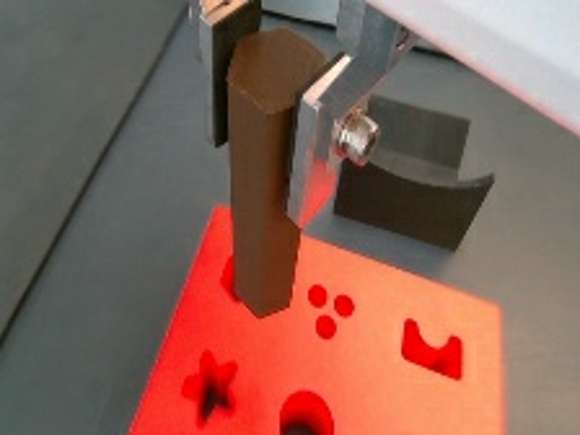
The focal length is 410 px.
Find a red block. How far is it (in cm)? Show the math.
Pixel: (361, 423)
Edge pixels: (148, 389), (501, 389)
Size in pixels = 501 - 148 = 353 px
Physical size ≈ 24.0 cm
Distance from the camera = focal length * physical size / size in pixels = 410 * 24.0 / 353 = 27.9 cm
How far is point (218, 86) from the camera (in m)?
0.140
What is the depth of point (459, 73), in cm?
50.2
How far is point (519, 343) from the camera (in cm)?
34.1
